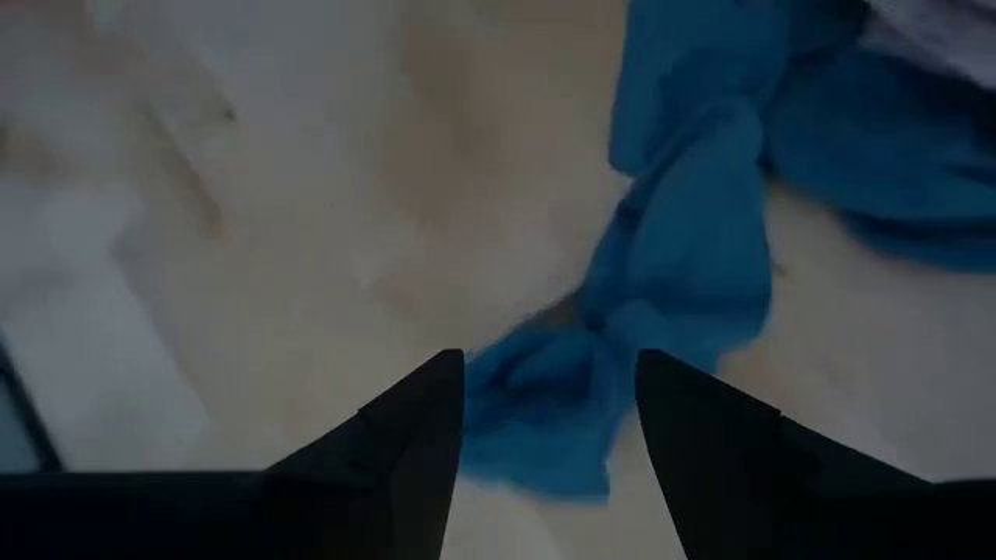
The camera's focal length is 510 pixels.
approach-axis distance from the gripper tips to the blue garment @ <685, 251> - 8cm
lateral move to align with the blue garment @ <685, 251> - right by 6cm
